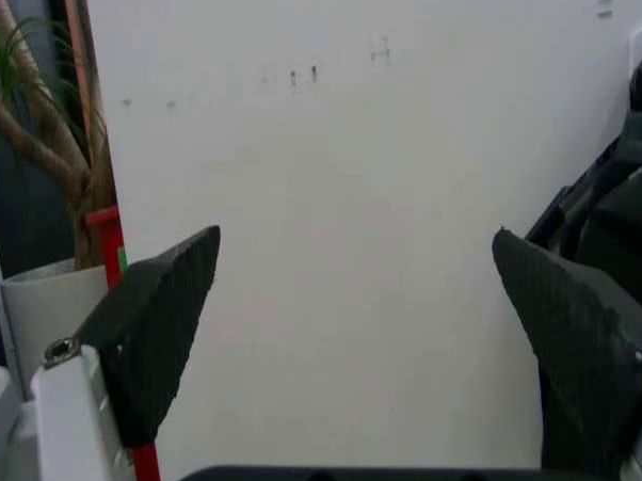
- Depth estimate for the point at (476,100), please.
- 462mm.
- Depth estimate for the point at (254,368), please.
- 539mm.
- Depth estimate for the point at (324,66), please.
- 484mm.
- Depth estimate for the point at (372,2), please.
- 468mm.
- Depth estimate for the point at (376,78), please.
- 476mm.
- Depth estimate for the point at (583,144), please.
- 448mm.
